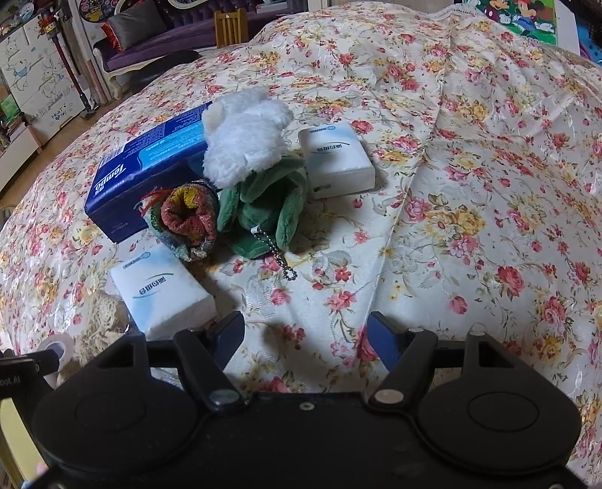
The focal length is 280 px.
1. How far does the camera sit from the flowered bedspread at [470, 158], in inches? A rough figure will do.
approximately 9 inches
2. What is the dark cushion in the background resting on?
a purple sofa
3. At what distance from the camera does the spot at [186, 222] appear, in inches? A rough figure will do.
approximately 7 inches
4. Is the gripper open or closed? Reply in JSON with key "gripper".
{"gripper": "open"}
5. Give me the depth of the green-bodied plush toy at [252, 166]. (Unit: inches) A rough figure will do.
approximately 5 inches
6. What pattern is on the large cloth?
It has a print of pink, red and yellow flowers on a pale background.
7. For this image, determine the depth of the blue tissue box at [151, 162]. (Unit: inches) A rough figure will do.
approximately 8 inches
